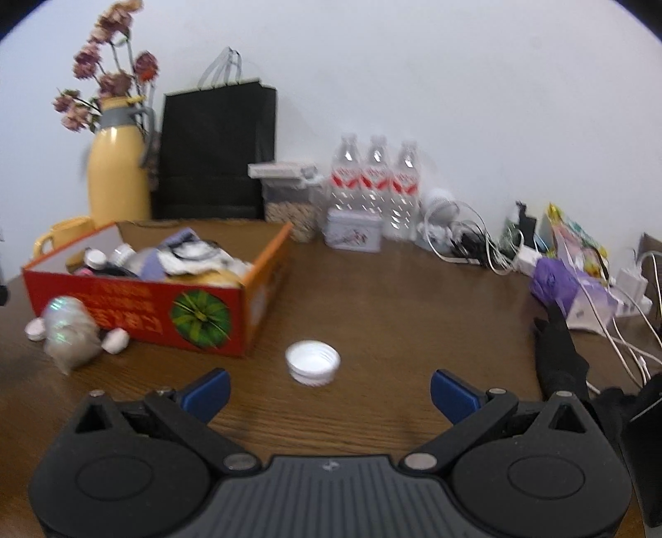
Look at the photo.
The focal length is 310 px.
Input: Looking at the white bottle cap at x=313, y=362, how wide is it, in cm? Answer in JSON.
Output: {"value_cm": 4.6}
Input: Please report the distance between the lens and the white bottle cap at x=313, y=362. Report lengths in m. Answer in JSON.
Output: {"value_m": 0.244}
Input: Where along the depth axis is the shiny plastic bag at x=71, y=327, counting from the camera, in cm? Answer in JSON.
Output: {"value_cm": 19.5}
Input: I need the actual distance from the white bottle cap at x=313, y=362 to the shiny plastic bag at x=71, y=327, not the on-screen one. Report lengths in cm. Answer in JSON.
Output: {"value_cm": 21.8}
